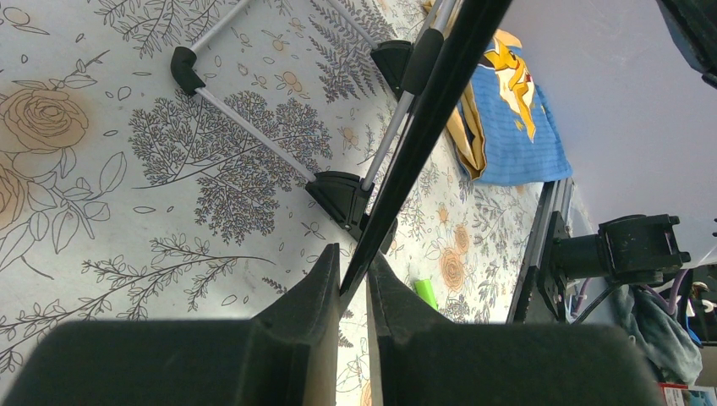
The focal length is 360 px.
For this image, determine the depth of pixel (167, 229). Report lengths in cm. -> It's roughly 17.1 cm from the lens.
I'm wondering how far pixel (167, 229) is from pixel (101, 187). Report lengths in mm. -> Close to 32 mm.
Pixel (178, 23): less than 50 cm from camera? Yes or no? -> Yes
